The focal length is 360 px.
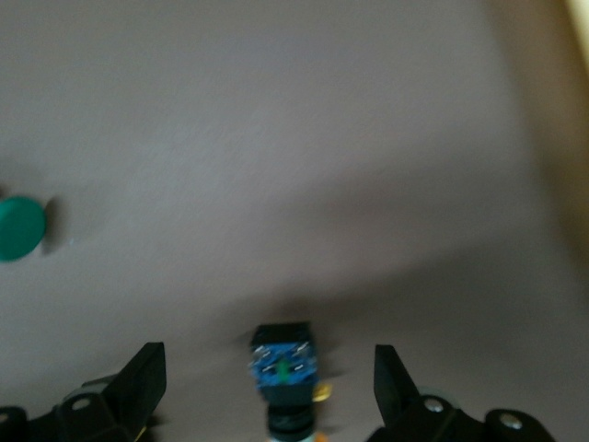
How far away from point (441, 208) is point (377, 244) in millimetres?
41

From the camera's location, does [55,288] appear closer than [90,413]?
No

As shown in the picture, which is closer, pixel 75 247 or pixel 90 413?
pixel 90 413

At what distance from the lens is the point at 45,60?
0.21 meters

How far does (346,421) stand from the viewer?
223 millimetres

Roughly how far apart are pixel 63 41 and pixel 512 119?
26.0 cm

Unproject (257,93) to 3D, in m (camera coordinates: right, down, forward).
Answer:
(-0.022, -0.073, 0.201)

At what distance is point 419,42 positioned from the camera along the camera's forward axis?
0.630ft

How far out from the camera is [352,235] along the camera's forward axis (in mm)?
208

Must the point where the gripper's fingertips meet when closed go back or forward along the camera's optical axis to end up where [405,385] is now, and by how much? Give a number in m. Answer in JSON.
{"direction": "back", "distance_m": 0.048}

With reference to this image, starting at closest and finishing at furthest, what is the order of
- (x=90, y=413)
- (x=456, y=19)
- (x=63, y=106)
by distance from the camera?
(x=90, y=413)
(x=456, y=19)
(x=63, y=106)

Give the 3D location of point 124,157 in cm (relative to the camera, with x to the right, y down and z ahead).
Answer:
(-10.3, -3.9, 21.3)

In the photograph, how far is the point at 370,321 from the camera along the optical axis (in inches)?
8.44

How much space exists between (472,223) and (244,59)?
0.523 feet

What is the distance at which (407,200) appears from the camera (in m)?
0.20

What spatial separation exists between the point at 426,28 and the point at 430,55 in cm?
1.5

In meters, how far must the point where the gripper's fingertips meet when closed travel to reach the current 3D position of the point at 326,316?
0.06

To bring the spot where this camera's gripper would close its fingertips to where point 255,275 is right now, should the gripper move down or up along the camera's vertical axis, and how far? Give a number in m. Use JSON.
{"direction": "up", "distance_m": 0.028}

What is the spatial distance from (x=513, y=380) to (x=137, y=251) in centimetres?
24.2

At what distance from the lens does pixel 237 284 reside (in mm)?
217

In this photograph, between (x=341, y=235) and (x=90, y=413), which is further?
(x=341, y=235)

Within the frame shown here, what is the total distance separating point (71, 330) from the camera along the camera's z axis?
0.23m

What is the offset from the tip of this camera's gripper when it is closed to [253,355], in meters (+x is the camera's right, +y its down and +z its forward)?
(-0.012, 0.010, 0.023)

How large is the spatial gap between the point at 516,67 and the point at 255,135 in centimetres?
14.6

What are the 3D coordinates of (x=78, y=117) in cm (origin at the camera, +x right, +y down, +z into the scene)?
(-13.1, -6.3, 21.2)

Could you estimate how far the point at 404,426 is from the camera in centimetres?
9.3

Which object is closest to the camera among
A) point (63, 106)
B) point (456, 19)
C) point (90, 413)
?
point (90, 413)
